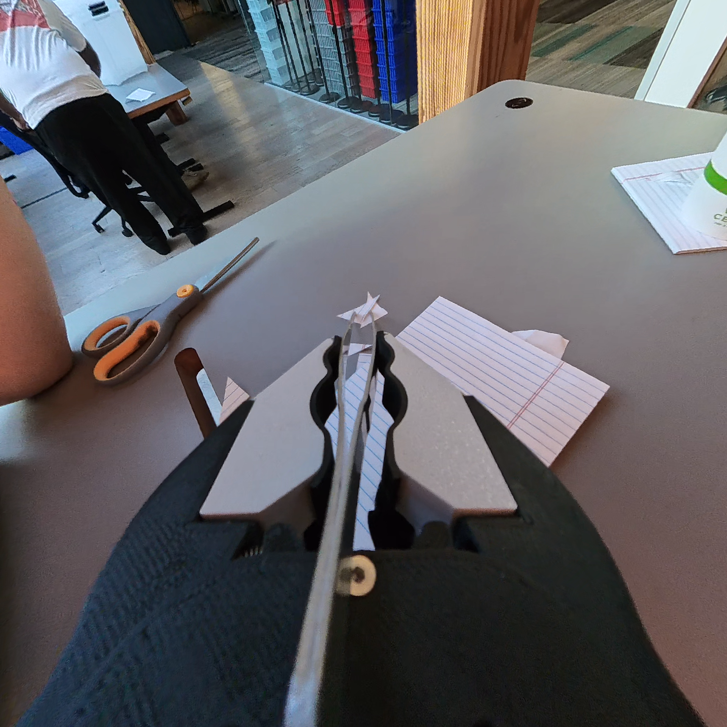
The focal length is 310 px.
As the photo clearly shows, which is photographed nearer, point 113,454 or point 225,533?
point 225,533

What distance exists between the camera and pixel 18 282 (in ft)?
0.762

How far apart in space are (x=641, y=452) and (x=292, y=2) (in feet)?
16.320

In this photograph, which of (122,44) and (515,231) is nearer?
(515,231)

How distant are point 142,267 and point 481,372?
2766 millimetres

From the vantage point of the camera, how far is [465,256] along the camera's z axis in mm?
277

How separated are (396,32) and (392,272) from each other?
3570mm

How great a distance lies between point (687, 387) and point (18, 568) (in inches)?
16.97

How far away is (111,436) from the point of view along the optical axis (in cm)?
23.8

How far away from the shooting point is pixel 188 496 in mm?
67

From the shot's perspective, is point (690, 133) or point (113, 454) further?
point (690, 133)

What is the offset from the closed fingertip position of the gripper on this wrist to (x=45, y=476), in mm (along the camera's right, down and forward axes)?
(-237, 98, 75)

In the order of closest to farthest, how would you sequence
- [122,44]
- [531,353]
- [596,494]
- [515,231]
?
1. [596,494]
2. [531,353]
3. [515,231]
4. [122,44]

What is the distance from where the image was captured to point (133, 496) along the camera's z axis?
20.7 centimetres

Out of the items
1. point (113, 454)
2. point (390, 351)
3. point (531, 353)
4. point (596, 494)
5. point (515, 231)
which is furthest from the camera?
point (515, 231)

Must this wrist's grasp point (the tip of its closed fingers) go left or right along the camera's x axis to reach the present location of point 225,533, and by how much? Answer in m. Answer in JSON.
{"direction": "left", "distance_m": 0.026}

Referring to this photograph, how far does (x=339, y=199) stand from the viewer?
0.367 metres

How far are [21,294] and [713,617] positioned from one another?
0.458 m

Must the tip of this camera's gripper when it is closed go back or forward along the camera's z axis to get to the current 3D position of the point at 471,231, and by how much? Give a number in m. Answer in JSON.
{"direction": "forward", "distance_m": 0.140}

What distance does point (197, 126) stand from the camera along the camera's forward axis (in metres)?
3.801

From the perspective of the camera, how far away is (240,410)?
3.54 inches

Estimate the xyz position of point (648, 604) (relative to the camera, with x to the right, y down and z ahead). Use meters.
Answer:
(0.128, 0.108, 0.137)

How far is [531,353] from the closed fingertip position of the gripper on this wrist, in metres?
0.128

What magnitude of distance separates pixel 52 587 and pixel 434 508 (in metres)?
0.258

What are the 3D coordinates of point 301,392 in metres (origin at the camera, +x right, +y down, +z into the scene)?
(-0.020, 0.009, 0.097)

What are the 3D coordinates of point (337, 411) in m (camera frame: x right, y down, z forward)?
(-0.018, 0.034, 0.212)

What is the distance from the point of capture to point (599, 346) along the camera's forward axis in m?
0.208
